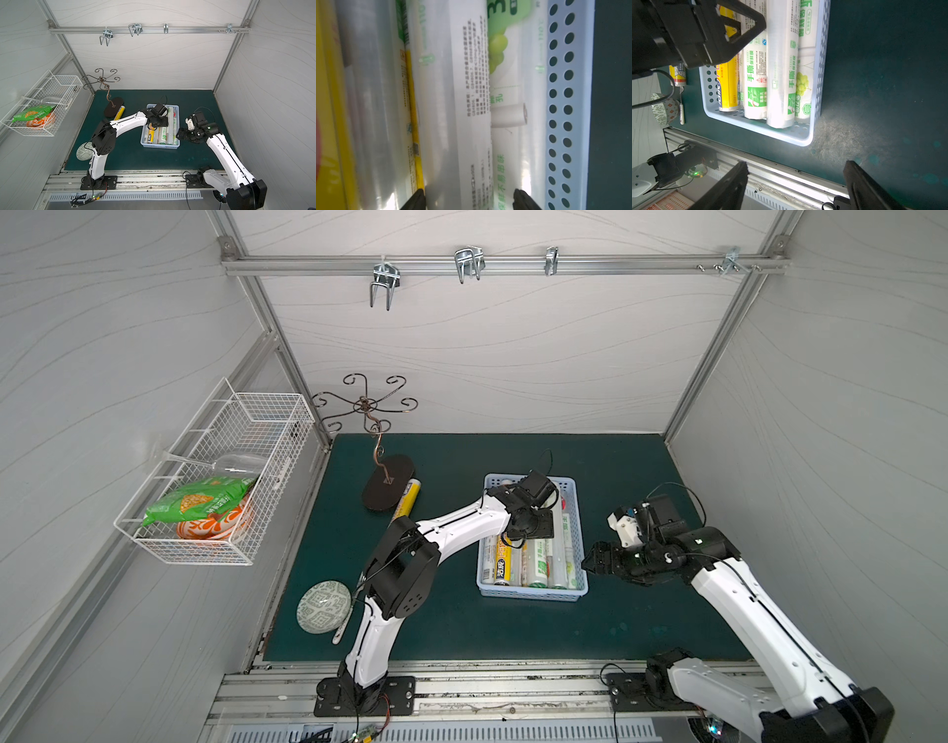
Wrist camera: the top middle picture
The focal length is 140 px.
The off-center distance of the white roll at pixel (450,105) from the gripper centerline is 1.1 cm to the left.
